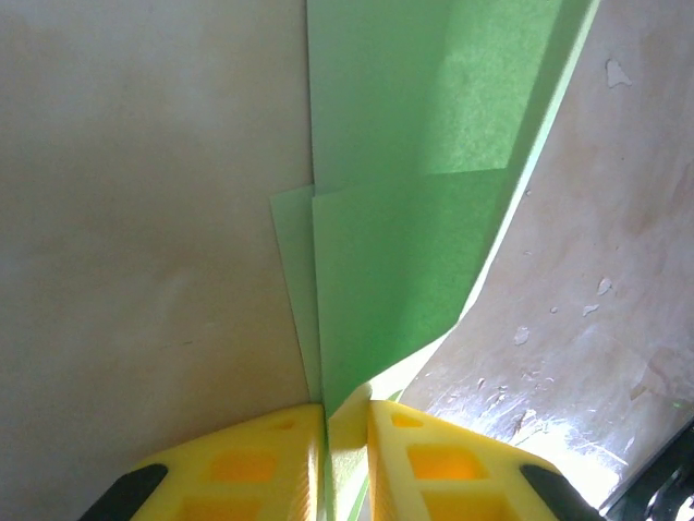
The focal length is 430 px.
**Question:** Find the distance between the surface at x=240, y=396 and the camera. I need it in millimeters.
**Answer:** 78 mm

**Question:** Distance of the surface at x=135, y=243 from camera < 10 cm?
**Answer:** yes

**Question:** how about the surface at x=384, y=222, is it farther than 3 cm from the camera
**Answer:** yes

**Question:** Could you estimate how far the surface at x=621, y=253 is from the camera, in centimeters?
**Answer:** 15.5 cm

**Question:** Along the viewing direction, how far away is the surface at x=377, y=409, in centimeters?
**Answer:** 8.4 cm

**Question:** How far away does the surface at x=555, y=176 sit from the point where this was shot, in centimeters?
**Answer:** 11.7 cm

